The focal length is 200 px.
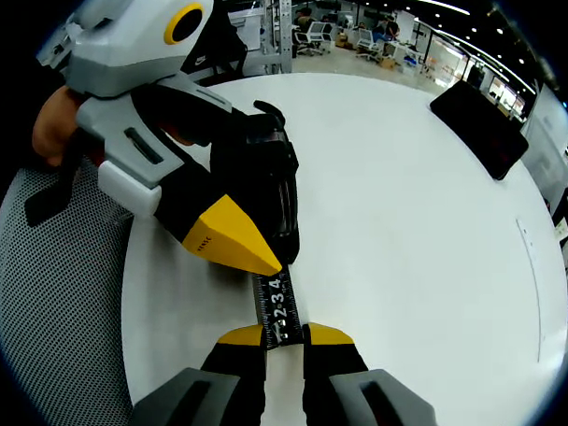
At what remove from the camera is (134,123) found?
76 millimetres

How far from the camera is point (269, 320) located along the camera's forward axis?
0.103 m

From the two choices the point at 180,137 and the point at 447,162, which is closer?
the point at 180,137

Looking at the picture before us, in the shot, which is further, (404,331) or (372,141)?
(372,141)

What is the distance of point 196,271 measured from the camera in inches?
5.71

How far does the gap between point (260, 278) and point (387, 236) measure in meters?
0.115

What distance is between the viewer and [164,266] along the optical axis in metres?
0.147

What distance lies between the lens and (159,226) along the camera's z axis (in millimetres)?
169

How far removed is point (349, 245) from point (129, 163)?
158 millimetres

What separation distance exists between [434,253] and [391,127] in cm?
19.9

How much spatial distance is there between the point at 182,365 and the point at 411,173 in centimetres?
29.9

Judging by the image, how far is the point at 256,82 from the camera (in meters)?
0.345

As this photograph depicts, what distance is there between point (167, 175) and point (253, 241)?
53mm

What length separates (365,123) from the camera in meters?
0.249

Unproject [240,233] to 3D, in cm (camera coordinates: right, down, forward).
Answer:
(-2.1, 0.9, 9.2)

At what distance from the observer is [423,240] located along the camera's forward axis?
154 millimetres

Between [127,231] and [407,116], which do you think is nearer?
[127,231]

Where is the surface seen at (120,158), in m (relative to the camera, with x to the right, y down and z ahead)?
(-0.072, -0.026, 0.064)

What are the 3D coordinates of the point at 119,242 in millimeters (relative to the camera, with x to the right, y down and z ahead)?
(-175, 27, 155)

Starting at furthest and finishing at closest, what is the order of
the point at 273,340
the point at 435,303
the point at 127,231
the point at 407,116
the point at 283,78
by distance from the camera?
the point at 283,78 > the point at 407,116 > the point at 127,231 > the point at 435,303 > the point at 273,340

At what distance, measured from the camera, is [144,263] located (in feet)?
0.483

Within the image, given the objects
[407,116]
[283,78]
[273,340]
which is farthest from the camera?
[283,78]

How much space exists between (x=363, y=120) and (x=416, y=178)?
117 mm
